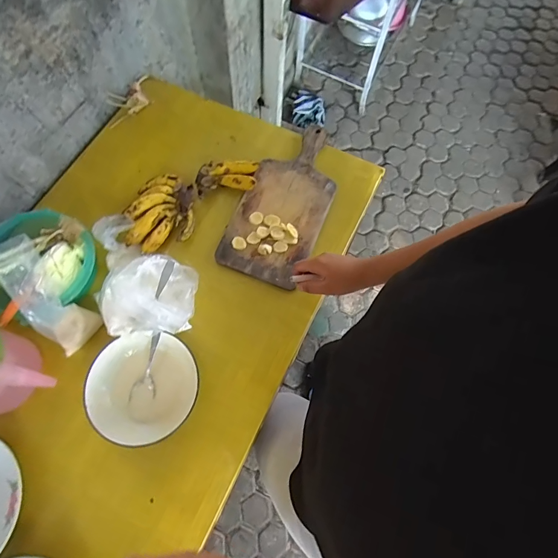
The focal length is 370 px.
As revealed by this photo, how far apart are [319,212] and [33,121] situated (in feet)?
1.882

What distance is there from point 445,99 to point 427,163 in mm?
514

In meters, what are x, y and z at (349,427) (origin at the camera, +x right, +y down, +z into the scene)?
(0.070, 0.147, 0.362)

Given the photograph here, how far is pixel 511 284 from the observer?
30.3 cm

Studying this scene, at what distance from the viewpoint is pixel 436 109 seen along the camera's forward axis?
2026 mm

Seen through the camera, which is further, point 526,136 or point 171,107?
point 526,136

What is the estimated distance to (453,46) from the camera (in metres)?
2.277

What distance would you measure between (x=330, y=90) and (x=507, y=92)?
1.078 m

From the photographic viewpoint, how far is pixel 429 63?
2172 mm

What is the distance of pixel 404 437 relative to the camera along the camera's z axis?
350mm

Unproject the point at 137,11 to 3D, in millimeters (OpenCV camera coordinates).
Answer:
(-316, -600, 822)

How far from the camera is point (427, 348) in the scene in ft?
1.176

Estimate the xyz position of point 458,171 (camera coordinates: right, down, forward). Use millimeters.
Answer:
(913, -547, 1866)

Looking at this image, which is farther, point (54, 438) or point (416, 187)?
point (416, 187)

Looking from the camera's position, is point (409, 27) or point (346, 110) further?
point (409, 27)

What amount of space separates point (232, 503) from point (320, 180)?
1.108 meters

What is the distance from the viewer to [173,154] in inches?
31.42

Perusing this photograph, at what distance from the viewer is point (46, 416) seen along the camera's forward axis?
588 mm

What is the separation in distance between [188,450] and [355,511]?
1.168 feet

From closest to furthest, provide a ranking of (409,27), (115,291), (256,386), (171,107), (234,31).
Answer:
1. (115,291)
2. (256,386)
3. (171,107)
4. (234,31)
5. (409,27)

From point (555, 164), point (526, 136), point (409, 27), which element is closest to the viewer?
point (555, 164)

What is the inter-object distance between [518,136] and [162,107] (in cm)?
201.5

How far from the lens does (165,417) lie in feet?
1.956
